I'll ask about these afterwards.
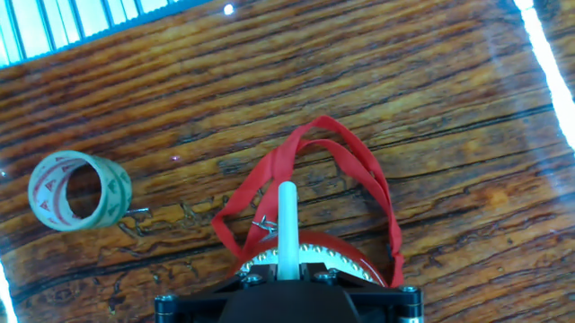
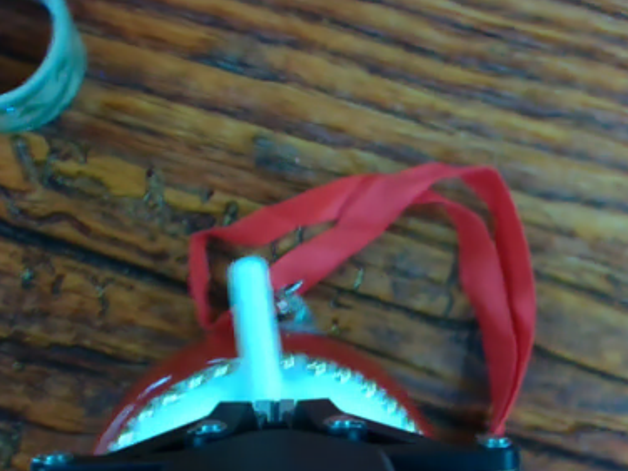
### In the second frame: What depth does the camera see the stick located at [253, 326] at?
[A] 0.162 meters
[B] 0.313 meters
B

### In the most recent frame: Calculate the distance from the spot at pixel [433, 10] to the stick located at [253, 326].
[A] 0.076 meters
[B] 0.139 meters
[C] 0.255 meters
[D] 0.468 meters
C

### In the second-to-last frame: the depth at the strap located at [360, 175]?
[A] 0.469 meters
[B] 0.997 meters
A

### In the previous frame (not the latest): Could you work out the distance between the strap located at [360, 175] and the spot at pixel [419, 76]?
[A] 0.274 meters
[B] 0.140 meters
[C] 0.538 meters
B

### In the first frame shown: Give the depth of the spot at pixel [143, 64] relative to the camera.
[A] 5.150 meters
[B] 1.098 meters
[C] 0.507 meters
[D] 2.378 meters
C

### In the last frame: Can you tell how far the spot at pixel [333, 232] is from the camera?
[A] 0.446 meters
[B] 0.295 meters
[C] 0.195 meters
A

